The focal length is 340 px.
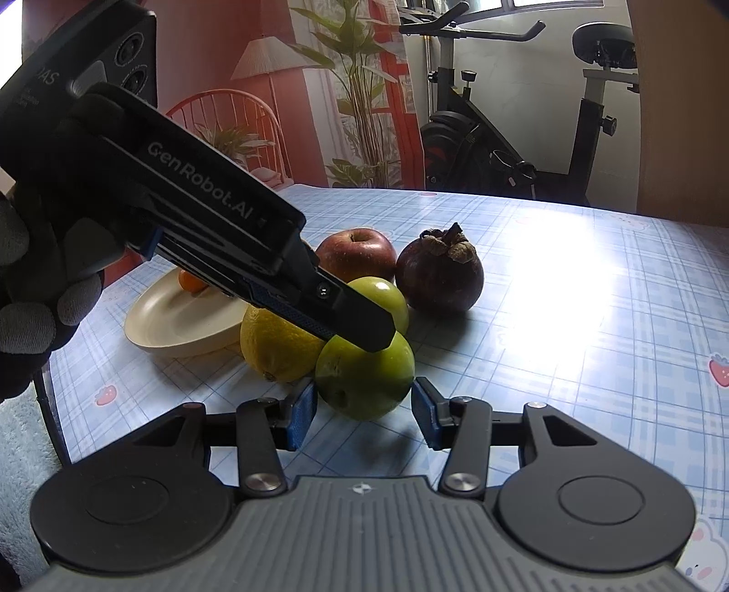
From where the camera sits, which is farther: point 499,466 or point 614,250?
point 614,250

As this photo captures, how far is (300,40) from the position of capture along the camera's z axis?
32.39 inches

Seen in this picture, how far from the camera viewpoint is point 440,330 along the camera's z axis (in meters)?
0.244

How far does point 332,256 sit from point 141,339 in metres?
0.187

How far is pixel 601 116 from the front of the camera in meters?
0.634

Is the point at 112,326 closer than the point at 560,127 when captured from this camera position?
Yes

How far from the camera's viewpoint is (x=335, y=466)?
16.2cm

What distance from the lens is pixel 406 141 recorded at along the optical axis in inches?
45.51

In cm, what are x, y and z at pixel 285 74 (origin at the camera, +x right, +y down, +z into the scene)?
(-22.3, -68.8, 85.9)

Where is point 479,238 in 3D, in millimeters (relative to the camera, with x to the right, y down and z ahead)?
(132, -68, 359)

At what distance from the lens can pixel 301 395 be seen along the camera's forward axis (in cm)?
11.2

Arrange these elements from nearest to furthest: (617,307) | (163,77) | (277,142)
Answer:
(617,307) < (163,77) < (277,142)

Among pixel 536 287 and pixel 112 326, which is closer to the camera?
pixel 536 287

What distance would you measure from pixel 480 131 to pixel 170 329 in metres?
1.125

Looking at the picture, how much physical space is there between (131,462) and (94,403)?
25.4 centimetres

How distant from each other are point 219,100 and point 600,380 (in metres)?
1.052

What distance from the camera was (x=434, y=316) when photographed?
0.252m

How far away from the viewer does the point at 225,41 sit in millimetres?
724

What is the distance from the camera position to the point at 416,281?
9.14 inches

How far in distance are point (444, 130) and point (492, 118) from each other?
29.7cm

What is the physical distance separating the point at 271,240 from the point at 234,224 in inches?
0.61

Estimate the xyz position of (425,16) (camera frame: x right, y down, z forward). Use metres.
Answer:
(0.249, -1.064, 0.933)

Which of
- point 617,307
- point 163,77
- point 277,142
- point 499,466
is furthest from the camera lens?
point 277,142
